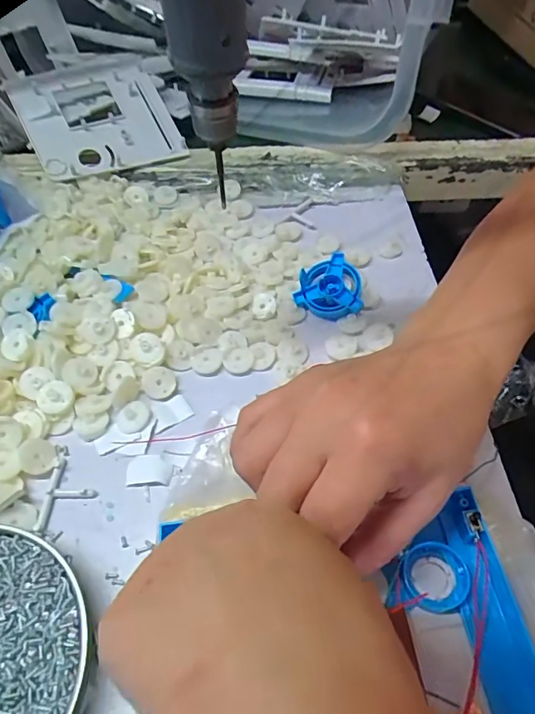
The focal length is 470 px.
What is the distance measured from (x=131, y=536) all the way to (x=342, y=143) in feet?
1.435

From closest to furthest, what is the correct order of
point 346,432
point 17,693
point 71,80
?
point 346,432 → point 17,693 → point 71,80

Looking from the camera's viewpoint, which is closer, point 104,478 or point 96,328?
point 104,478

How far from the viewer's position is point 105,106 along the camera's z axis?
19.86 inches

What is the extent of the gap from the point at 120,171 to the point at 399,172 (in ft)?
0.947

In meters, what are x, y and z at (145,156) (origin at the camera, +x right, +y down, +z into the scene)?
(-0.125, -0.206, 0.490)

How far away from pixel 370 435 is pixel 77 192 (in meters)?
0.398

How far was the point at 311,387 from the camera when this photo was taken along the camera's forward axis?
7.85 inches

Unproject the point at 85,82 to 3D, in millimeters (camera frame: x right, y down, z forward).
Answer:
(-192, -289, 505)

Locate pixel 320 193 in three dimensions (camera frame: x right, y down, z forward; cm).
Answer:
(5.4, -16.6, 48.1)

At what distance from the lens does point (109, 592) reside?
25.5cm

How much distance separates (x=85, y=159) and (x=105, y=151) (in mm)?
22

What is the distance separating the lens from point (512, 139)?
1.724 feet

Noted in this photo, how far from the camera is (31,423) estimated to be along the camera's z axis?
0.313m

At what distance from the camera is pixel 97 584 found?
25.8 cm

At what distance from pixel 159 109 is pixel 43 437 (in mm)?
377

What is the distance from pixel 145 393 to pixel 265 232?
199 millimetres

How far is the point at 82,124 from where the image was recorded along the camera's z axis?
1.589ft

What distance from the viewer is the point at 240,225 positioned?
1.469ft

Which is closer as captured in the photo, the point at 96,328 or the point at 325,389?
the point at 325,389

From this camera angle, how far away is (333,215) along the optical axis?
477 mm

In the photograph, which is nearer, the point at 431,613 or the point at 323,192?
the point at 431,613

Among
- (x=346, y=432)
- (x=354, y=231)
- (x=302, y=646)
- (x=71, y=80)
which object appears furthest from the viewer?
(x=71, y=80)
